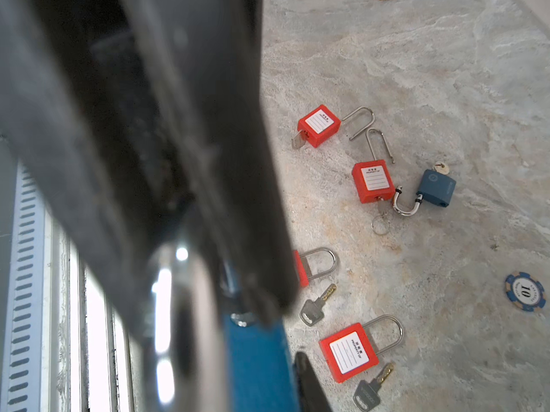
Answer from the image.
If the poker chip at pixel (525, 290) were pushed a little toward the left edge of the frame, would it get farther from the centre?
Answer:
no
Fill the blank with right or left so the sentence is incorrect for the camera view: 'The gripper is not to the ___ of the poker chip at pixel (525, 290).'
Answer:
left
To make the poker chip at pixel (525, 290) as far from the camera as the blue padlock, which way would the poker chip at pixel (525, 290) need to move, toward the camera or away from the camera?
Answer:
toward the camera
